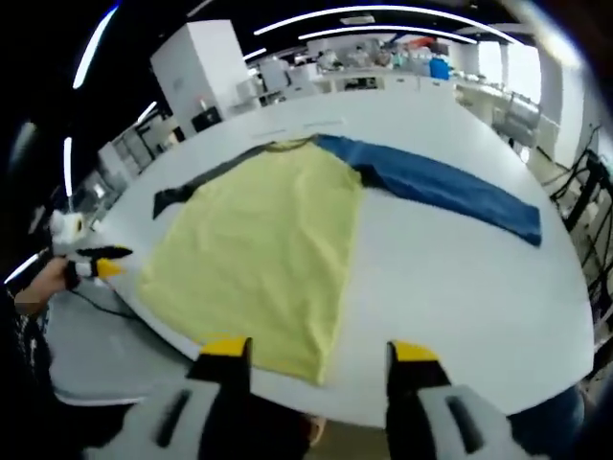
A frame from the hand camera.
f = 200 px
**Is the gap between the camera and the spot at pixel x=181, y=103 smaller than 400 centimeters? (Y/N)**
Y

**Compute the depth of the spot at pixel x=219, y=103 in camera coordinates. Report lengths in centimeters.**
183.2 centimeters

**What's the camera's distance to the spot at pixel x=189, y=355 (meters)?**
0.164 meters

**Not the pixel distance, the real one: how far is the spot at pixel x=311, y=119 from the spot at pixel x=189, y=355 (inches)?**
25.5 inches

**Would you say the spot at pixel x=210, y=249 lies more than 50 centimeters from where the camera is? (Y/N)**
N

